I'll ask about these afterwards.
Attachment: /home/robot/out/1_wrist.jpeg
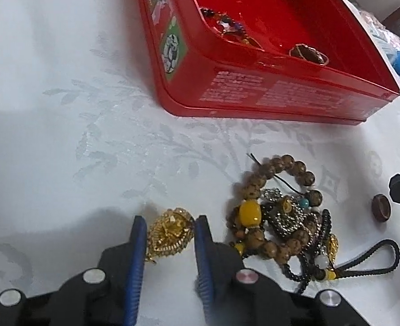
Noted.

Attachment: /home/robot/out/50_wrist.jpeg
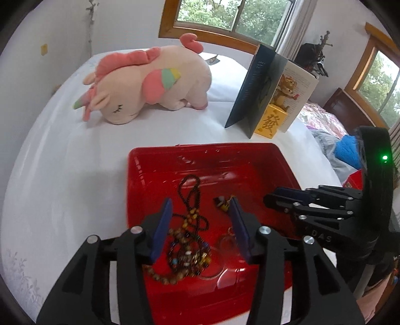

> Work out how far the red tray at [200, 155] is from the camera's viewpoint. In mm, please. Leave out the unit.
240
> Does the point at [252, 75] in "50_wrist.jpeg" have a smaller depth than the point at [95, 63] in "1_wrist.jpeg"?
No
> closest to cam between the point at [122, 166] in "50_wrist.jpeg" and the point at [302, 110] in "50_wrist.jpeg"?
point at [122, 166] in "50_wrist.jpeg"
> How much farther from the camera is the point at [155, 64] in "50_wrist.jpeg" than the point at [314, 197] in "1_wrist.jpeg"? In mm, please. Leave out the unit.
54
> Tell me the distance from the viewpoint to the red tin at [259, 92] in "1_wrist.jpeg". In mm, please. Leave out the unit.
170
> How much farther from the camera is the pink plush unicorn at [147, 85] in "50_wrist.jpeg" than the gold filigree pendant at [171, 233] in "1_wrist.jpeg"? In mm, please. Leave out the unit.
109
